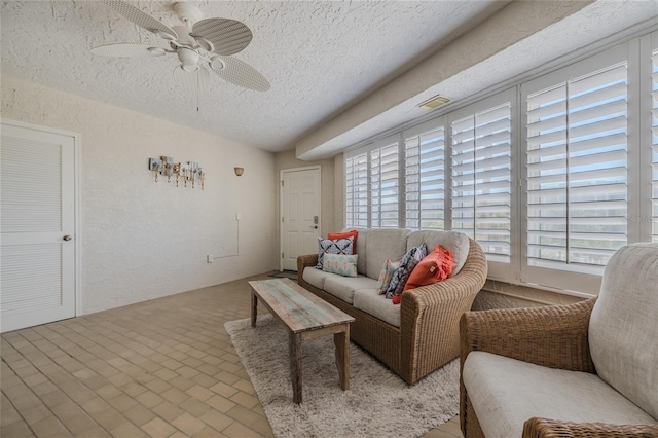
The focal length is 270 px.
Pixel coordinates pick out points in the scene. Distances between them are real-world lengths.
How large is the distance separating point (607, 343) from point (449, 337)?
36.9 inches

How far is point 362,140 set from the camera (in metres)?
3.76

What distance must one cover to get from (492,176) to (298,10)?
74.8 inches

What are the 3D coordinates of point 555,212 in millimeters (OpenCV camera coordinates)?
(1564, -46, 1840)

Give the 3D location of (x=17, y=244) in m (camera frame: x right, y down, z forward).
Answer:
(-3.12, 0.25, 2.67)

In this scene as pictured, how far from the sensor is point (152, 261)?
12.0ft

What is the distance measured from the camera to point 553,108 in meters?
1.84

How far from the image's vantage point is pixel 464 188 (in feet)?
7.98

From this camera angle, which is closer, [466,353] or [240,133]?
[466,353]

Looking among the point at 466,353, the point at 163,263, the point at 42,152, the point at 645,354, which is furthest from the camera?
the point at 163,263

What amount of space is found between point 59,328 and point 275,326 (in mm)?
2177

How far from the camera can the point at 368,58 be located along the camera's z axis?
2234 mm

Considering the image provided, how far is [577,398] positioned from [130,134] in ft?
15.0

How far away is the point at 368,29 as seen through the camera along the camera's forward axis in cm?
190

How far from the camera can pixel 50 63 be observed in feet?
7.73

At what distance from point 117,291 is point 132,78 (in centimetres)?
250

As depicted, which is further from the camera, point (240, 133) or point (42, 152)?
point (240, 133)

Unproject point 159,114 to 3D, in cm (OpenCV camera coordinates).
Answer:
(-224, -138, 353)

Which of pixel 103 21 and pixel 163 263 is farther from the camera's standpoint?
pixel 163 263

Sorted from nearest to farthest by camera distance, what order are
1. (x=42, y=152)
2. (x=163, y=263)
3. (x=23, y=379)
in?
(x=23, y=379), (x=42, y=152), (x=163, y=263)

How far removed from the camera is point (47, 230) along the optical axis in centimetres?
284

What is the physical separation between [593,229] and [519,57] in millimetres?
1219

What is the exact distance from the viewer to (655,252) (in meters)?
1.01
